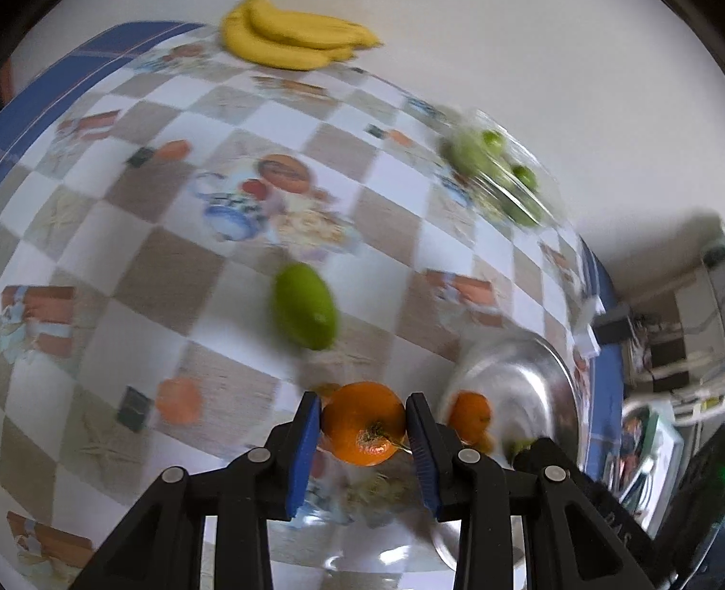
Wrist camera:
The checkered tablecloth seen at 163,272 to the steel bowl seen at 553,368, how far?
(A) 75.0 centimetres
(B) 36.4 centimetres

(B) 36.4 centimetres

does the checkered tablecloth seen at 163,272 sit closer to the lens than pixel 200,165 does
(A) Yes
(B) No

(A) Yes

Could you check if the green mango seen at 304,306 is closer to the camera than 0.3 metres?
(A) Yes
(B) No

(A) Yes

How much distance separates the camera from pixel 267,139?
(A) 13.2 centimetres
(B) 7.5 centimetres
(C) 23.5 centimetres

(C) 23.5 centimetres

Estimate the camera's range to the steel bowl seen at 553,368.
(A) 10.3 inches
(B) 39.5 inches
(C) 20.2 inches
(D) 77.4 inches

(A) 10.3 inches

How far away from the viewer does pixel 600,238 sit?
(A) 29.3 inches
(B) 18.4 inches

(B) 18.4 inches

